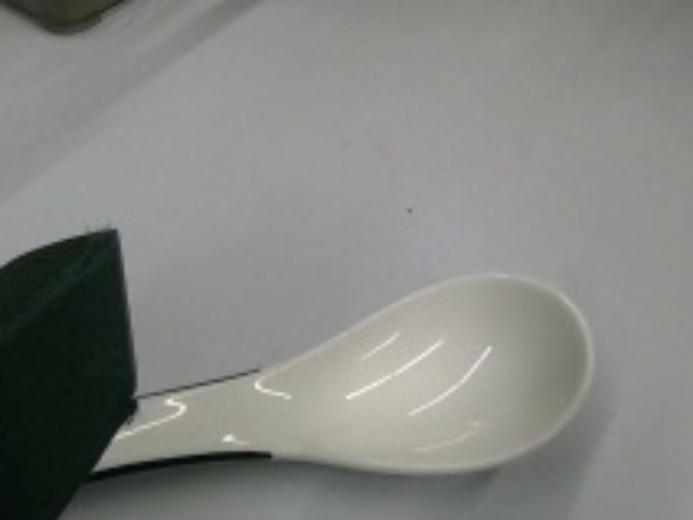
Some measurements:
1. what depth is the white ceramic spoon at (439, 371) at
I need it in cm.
16.4
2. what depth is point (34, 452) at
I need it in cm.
7.4
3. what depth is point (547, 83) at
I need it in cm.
23.3
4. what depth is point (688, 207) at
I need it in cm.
20.3
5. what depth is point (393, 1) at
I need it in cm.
25.5
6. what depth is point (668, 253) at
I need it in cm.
19.1
